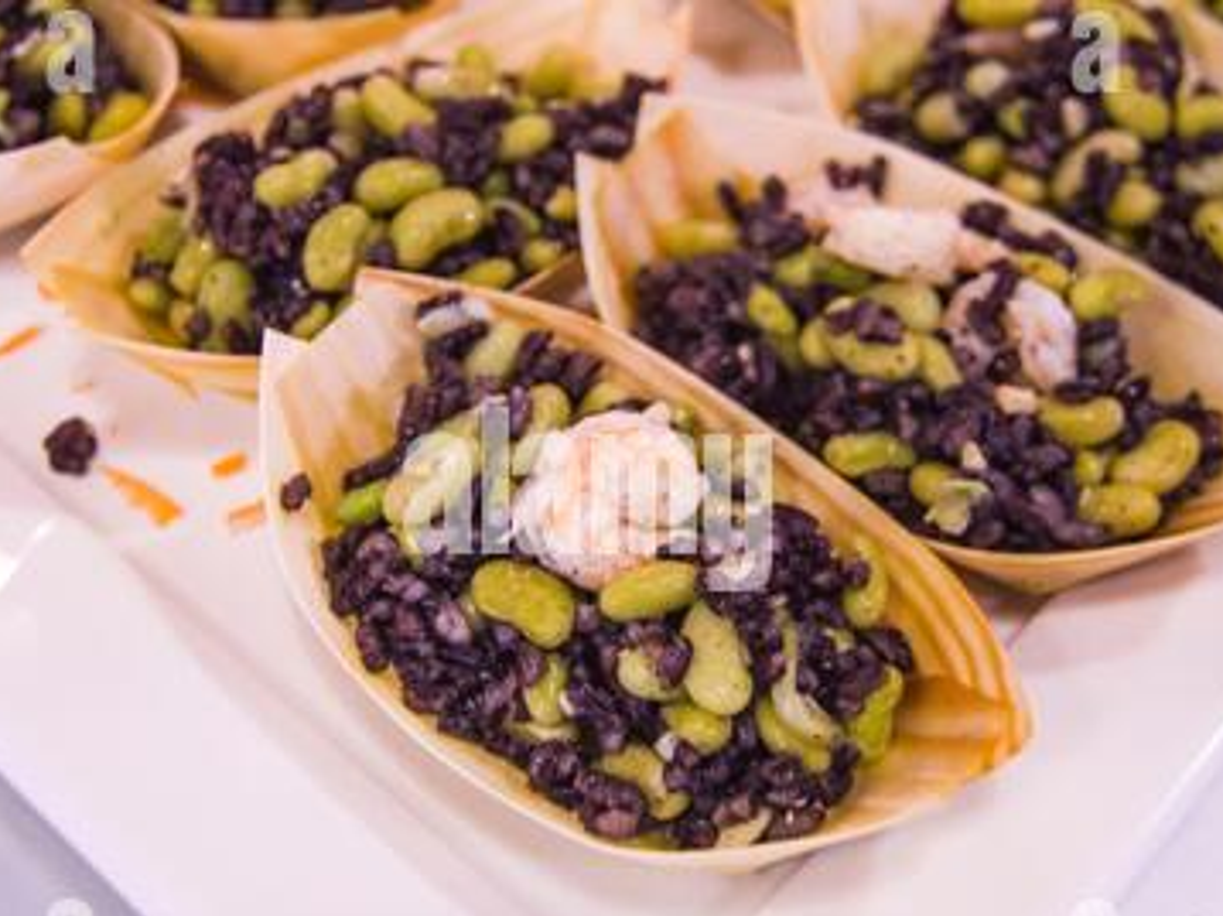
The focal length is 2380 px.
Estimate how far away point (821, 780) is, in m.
0.27
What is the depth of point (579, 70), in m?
0.35
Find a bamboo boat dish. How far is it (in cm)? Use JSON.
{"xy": [626, 613], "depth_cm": 26.9}
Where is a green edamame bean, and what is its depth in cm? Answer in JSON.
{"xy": [797, 698], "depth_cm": 26.9}
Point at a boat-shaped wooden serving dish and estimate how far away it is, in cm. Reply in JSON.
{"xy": [927, 599], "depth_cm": 28.1}
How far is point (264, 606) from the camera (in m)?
0.30
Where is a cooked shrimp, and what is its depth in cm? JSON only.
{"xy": [606, 497], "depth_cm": 27.4}
